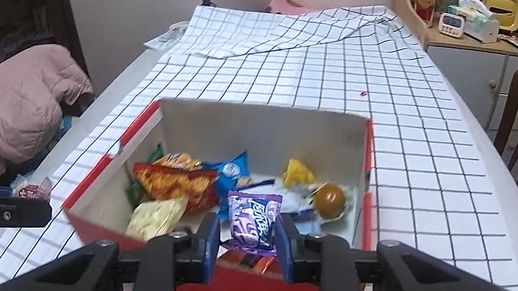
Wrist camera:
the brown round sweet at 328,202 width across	38 millimetres.
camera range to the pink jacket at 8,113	883 millimetres.
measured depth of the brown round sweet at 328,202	377 millimetres.
